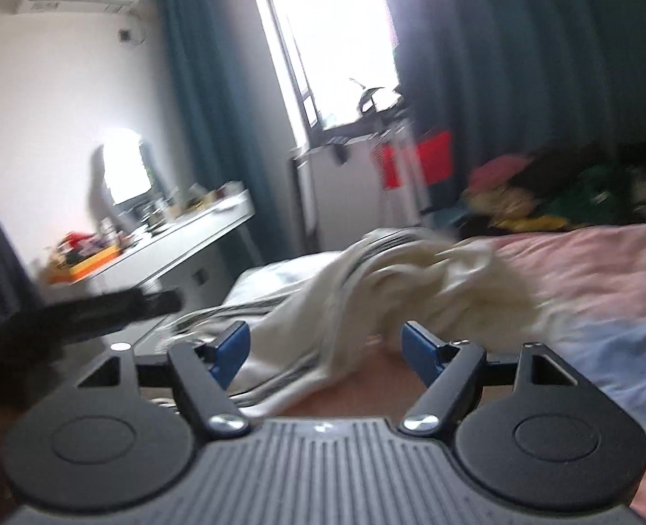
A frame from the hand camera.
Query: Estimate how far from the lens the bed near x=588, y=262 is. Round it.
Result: That's 0.5 m.
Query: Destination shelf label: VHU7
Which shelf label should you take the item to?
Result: Shelf label VHU7.
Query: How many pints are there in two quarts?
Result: There are four pints in two quarts.
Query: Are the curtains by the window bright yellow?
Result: No, the curtains are a dark blue-teal colour.
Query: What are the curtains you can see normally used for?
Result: Blocking light and giving privacy.
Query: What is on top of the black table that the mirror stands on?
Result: The table is white, not black.
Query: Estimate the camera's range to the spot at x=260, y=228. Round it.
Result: Maybe 2.2 m.
